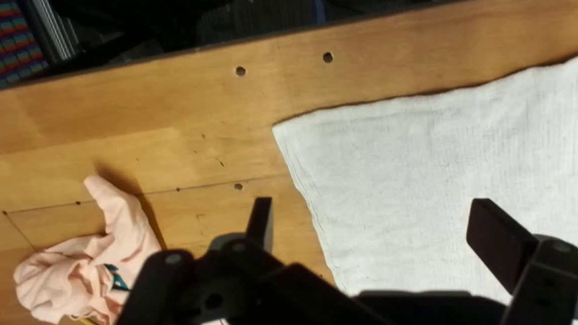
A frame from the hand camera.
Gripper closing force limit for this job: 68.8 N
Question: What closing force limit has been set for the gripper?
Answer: 68.8 N

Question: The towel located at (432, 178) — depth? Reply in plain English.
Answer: 0.374 m or so.

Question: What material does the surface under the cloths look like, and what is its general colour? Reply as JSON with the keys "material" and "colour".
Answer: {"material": "wood", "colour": "light brown"}

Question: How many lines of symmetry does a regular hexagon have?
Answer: A regular hexagon has six lines of symmetry.

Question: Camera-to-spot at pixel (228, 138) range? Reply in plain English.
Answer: Close to 0.377 m.

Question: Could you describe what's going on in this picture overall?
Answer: A black gripper reaches in from the bottom of the view over a wooden surface. A white cloth is spread out on the right, and a crumpled pink cloth lies at the lower left. Beyond the wood's edge at the top, the background is mostly dark.

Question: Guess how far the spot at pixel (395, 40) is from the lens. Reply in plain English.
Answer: Its depth is about 0.308 m.

